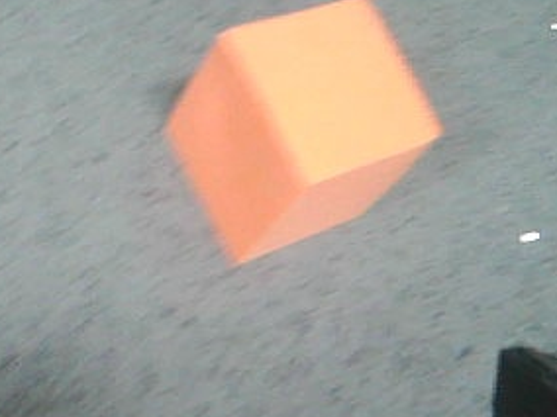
Would you mind estimating how wide the orange cube is?

Around 8.4 cm, I'd say.

From this vantage point, how far off is the orange cube?

It's 30.2 cm away.

